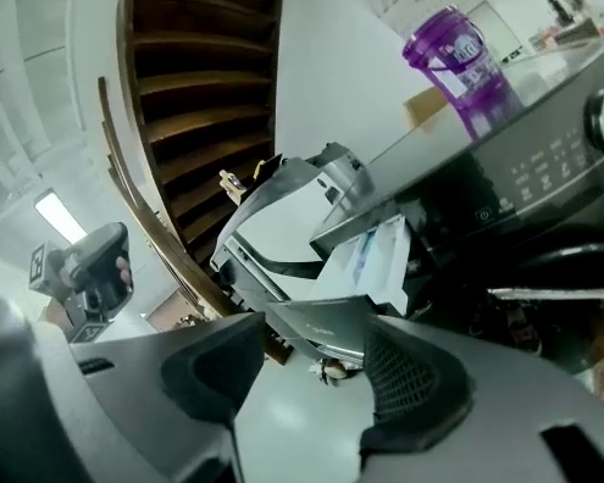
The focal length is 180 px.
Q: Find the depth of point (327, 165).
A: 1.129 m.
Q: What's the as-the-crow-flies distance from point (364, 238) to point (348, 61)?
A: 1.555 m.
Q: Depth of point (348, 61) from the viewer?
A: 0.998 m.
